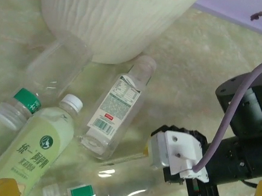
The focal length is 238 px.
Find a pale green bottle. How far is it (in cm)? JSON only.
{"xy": [40, 150], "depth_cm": 28.6}
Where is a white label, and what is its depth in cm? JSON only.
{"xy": [116, 111], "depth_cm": 34.1}
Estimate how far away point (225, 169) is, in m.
0.292
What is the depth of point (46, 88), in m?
0.326
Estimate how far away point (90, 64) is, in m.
0.425
